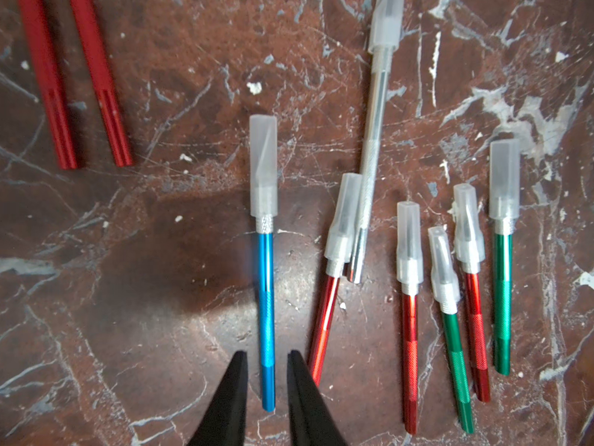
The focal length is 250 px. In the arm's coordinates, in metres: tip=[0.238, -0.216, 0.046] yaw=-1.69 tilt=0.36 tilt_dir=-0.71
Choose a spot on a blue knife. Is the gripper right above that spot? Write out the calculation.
Blue knife: pixel (265, 308)
Going straight down, the gripper lands at: (252, 313)
Gap right in the image ~ 0.005 m
Gap up in the image ~ 0.006 m
Image right, in the arm's axes = (cos(yaw), sin(yaw)) = (cos(-1.69), sin(-1.69)) = (-0.119, -0.993)
Image up, in the arm's axes = (-sin(yaw), cos(yaw)) = (0.993, -0.119)
Move = gap right * image right + gap up * image up = 0.005 * (-0.119, -0.993) + 0.006 * (0.993, -0.119) = (0.005, -0.006) m
Target = tip + move = (0.238, -0.216) + (0.005, -0.006) = (0.243, -0.222) m
Distance to move = sqrt(0.005**2 + (-0.006)**2) = 0.008 m
Lined up (within 0.02 m)? 0.008 < 0.02, so yes
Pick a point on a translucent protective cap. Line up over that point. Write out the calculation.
Translucent protective cap: pixel (263, 165)
Going straight down, the gripper lands at: (252, 313)
Gap right in the image ~ 0.004 m
Gap up in the image ~ 0.070 m
Image right, in the arm's axes = (cos(yaw), sin(yaw)) = (cos(-1.69), sin(-1.69)) = (-0.119, -0.993)
Image up, in the arm's axes = (-sin(yaw), cos(yaw)) = (0.993, -0.119)
Move = gap right * image right + gap up * image up = 0.004 * (-0.119, -0.993) + 0.070 * (0.993, -0.119) = (0.069, -0.012) m
Target = tip + move = (0.238, -0.216) + (0.069, -0.012) = (0.307, -0.228) m
Distance to move = sqrt(0.069**2 + (-0.012)**2) = 0.070 m
Lined up before moving (within 0.02 m)? 0.070 >= 0.02, so no
